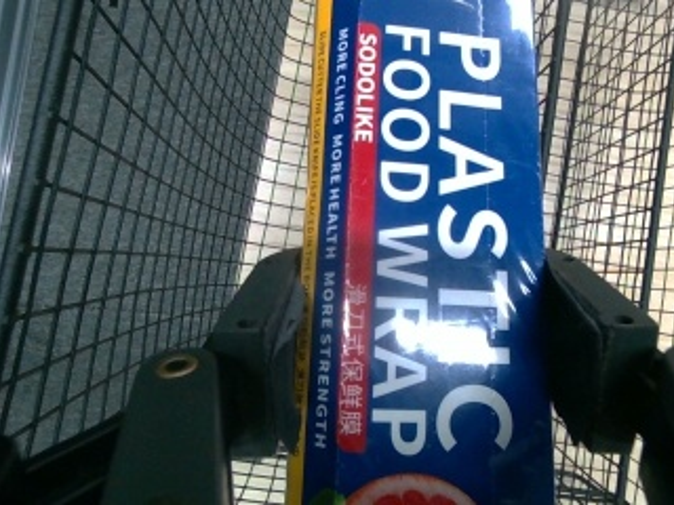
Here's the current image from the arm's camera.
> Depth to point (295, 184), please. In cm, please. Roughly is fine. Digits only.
32
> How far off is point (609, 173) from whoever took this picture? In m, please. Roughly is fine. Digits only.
0.32
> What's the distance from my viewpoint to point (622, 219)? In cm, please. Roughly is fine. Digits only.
31
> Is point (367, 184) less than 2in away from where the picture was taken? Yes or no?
No.
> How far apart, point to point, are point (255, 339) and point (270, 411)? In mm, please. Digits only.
12
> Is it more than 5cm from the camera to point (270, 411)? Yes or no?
Yes.
